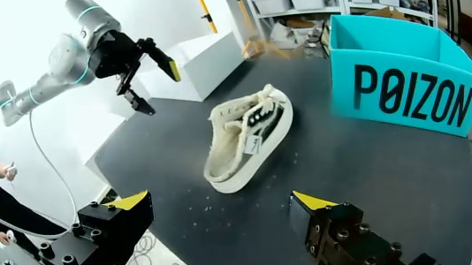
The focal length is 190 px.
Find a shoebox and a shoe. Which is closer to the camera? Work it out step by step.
Shoebox: pixel (206, 59), depth ≈ 59.2 cm
Shoe: pixel (251, 124), depth ≈ 32.5 cm
Depths: 32.5 < 59.2
Closer: shoe
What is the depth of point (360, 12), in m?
1.323
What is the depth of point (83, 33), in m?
0.266
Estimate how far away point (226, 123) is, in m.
0.353
